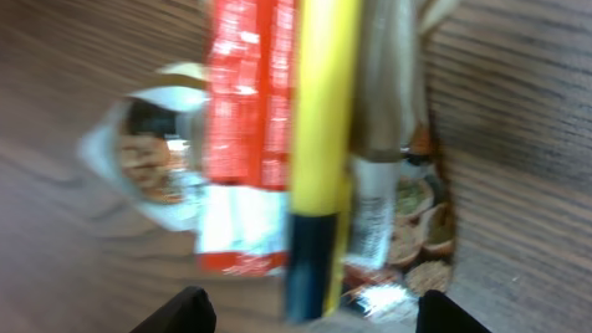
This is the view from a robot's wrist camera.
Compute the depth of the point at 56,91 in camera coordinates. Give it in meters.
~0.237 m.
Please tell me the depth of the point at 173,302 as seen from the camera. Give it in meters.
~0.085 m.
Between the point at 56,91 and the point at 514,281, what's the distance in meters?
~0.250 m.
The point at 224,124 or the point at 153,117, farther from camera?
The point at 153,117.
